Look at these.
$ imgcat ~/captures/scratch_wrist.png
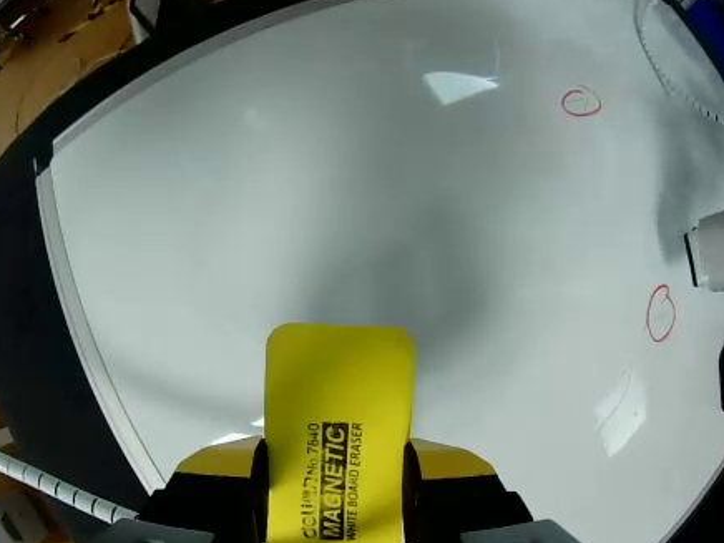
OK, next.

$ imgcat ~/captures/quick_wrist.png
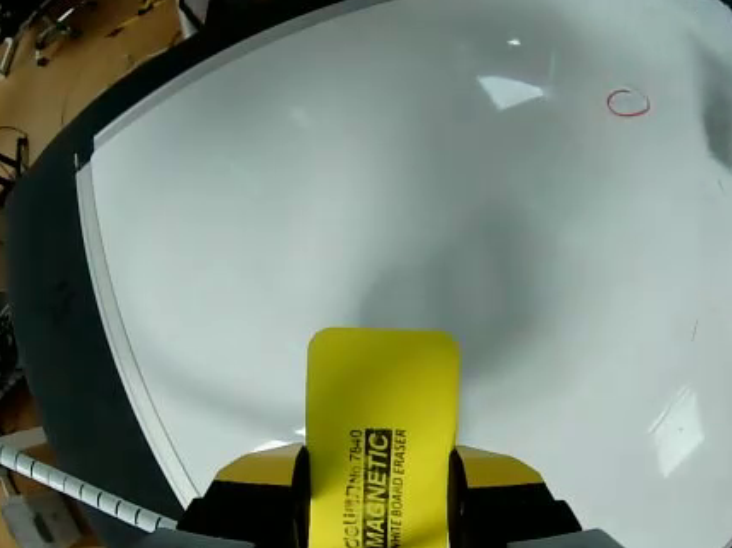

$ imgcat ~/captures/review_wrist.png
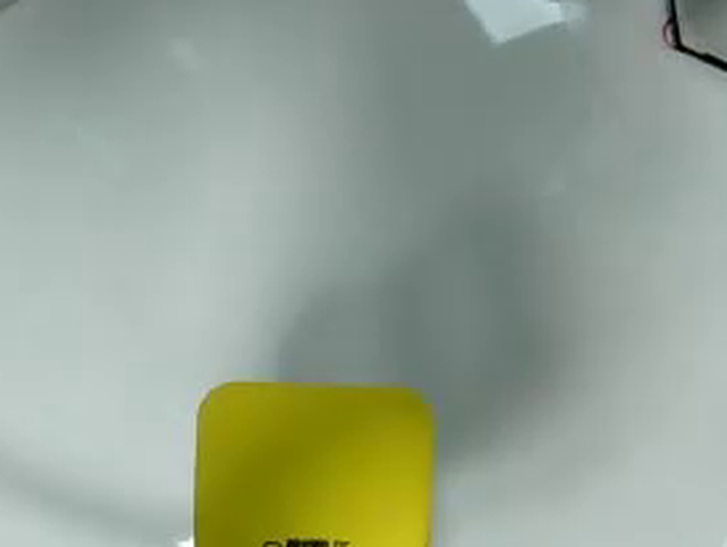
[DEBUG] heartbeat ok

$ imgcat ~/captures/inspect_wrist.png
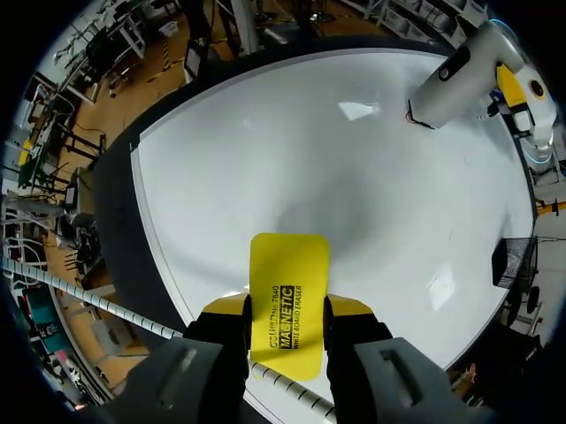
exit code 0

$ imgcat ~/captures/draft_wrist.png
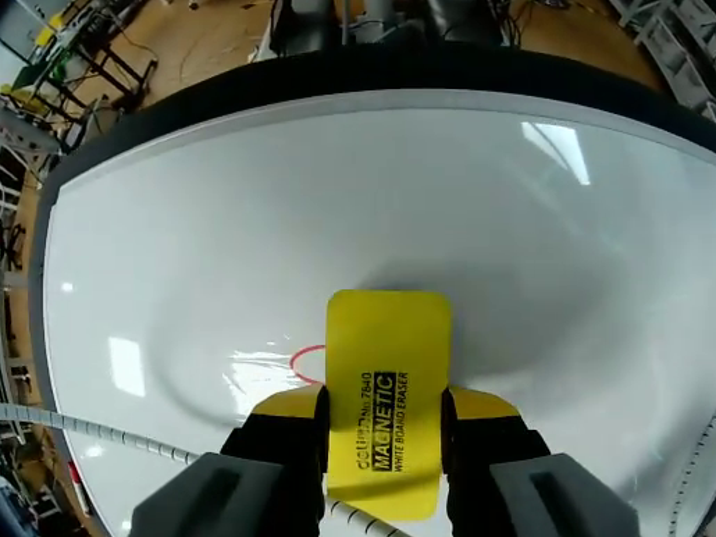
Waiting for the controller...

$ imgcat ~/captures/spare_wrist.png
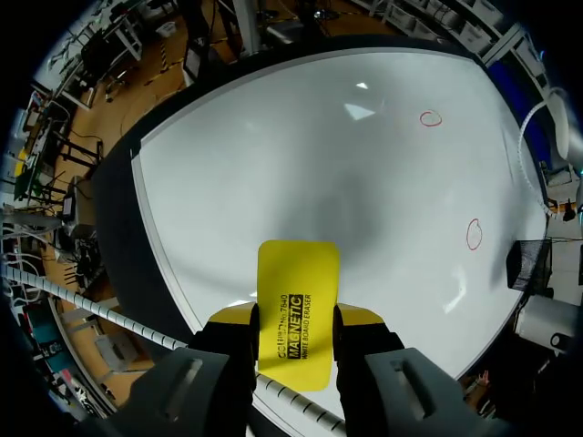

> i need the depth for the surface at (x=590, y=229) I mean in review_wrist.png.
19.2 centimeters
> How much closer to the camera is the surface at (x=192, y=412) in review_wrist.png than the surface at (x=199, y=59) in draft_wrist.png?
102.1 centimeters
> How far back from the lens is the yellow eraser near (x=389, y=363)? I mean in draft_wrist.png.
9.9 centimeters
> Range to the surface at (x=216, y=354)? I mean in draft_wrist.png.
15.1 centimeters
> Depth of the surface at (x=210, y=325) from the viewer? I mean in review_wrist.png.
17.5 centimeters
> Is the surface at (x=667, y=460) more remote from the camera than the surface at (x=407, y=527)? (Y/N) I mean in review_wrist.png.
Y
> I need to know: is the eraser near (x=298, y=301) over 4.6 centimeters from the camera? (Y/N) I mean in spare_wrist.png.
Y
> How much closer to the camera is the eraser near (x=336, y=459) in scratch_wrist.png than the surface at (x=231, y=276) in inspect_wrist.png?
8.0 centimeters
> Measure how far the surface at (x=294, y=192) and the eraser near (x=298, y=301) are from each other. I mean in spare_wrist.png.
10.8 centimeters
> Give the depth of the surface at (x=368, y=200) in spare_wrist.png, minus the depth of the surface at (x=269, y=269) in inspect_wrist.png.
7.4 centimeters
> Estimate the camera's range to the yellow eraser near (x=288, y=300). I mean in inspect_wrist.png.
10.0 centimeters
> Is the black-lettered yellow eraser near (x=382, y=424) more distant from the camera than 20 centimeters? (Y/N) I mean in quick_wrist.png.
N
